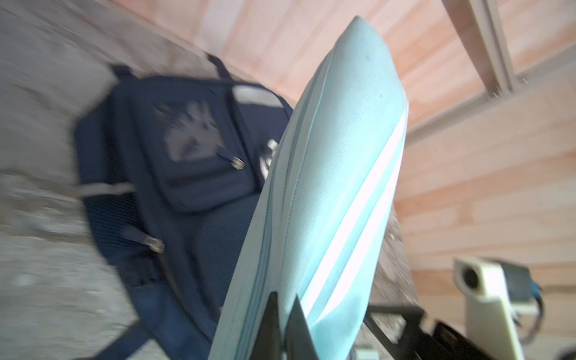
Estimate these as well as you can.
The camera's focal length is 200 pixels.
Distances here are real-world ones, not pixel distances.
The spot at pixel [217, 76] and the spot at pixel [463, 194] are 0.796 m apart.
The spot at pixel [460, 140] is at a depth of 0.677 m.
Of the spot at pixel [319, 87] and the spot at pixel [144, 322], the camera is closer to the spot at pixel [319, 87].
The distance between the lens and the spot at pixel [49, 62] is 0.260 m.
Seen from the camera, of the spot at pixel [463, 194] and the spot at pixel [217, 76] the further one is the spot at pixel [463, 194].
From the look of it, the spot at pixel [516, 28] is 0.463 m from the camera.
